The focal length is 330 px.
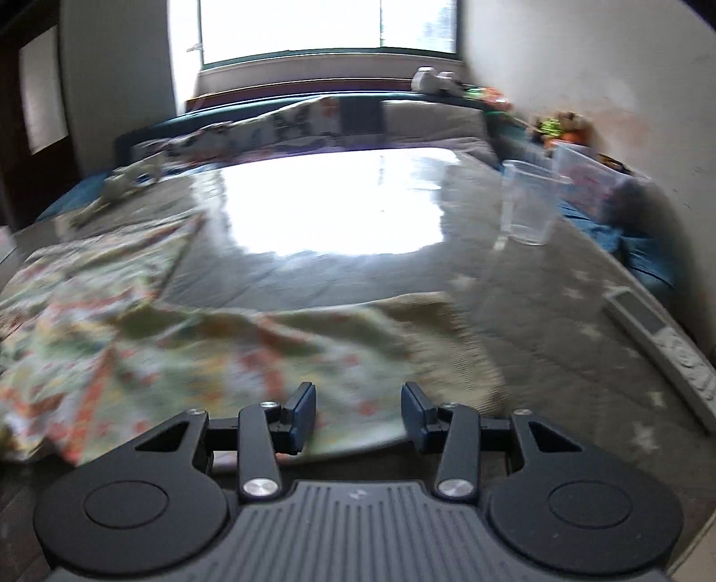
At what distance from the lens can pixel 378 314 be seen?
0.756ft

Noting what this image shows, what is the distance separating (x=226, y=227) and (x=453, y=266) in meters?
0.249

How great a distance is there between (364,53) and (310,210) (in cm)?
242.9

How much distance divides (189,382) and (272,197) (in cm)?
30.1

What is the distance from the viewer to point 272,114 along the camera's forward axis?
1473 mm

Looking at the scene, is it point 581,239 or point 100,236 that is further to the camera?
point 100,236

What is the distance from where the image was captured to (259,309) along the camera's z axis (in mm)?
237

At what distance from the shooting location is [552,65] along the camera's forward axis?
1.262m

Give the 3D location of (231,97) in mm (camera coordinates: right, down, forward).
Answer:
(-808, -1352, 1680)

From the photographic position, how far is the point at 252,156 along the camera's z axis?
1.498m

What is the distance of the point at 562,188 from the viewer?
0.267 m

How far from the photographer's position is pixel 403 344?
208 millimetres

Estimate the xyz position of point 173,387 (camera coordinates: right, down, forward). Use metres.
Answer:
(-0.115, 0.048, 0.180)

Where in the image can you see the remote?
[662, 354]

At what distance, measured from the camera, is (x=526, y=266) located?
279mm

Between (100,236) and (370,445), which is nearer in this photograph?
(370,445)

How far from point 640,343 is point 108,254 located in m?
0.552

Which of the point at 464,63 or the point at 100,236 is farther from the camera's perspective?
the point at 464,63
